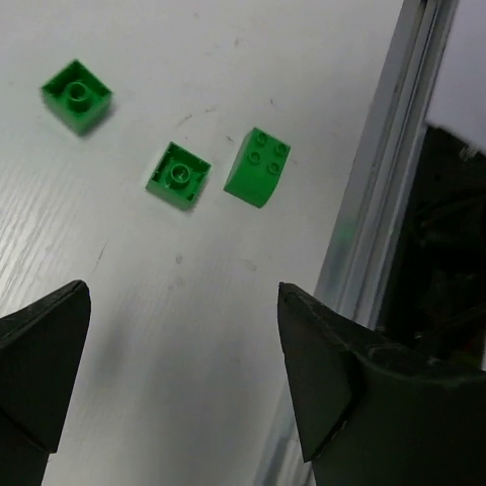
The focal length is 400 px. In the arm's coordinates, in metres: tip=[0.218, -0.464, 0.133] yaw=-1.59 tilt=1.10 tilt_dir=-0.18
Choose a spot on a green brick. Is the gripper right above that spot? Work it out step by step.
Green brick: at (74, 95)
Where the gripper would land: (135, 305)
Offset right in the image ≈ -0.047 m
Offset up in the image ≈ 0.133 m
Image right, in the arm's axes = (cos(yaw), sin(yaw)) = (cos(-1.59), sin(-1.59)) = (-0.019, -1.000)
Image up, in the arm's axes = (-sin(yaw), cos(yaw)) = (1.000, -0.019)
Move = offset right × image right + offset up × image up = -0.047 × (-0.019, -1.000) + 0.133 × (1.000, -0.019) = (0.134, 0.044) m
Goal = tip + move = (0.218, -0.464) + (0.134, 0.044) = (0.352, -0.420) m
Length of the move = √(0.134² + 0.044²) = 0.141 m
Lined up (within 0.02 m)? 0.141 ≥ 0.02, so no
